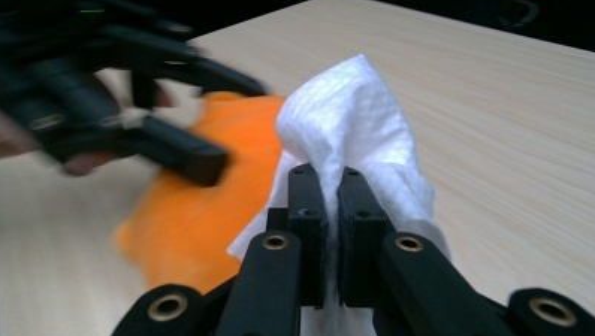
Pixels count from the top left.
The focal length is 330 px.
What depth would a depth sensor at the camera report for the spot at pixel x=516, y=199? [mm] 233
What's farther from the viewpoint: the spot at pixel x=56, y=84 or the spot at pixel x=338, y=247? spot at pixel x=56, y=84
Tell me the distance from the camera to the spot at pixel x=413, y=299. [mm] 53
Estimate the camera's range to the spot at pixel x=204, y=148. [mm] 113
